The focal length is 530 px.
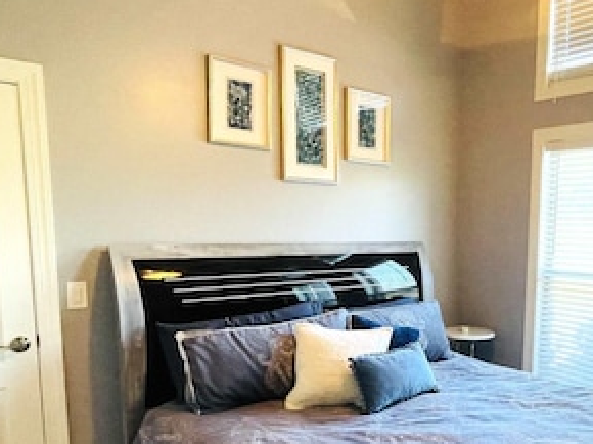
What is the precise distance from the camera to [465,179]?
13.4ft

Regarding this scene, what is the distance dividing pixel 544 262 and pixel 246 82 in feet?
7.45

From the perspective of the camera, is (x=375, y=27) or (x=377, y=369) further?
(x=375, y=27)

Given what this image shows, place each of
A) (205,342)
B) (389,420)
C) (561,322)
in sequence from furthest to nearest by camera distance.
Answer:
(561,322), (205,342), (389,420)

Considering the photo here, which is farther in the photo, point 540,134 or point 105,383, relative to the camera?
point 540,134

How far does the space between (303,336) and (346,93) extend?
1.73 meters

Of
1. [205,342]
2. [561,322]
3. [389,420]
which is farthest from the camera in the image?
[561,322]

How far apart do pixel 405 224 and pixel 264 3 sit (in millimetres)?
1656

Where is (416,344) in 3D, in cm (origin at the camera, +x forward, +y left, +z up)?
(264, -63, -65)

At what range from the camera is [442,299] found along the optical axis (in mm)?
4111

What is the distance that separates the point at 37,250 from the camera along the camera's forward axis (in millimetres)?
2772

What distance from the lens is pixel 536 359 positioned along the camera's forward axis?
3491 millimetres

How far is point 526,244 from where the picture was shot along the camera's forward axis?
358 centimetres

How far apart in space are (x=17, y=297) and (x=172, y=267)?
65 centimetres

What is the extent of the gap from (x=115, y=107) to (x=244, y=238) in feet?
2.90

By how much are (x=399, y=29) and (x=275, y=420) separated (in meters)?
2.79

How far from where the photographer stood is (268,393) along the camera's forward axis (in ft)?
8.31

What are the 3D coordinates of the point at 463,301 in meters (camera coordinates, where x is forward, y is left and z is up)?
(4.11, -1.38, -0.66)

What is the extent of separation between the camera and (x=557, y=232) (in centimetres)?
341

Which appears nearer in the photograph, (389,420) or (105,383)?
(389,420)

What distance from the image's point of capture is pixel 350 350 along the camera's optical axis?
248 centimetres

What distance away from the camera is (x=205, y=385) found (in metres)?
2.49

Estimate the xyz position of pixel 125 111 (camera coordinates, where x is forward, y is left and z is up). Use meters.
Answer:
(2.96, 0.77, 0.51)
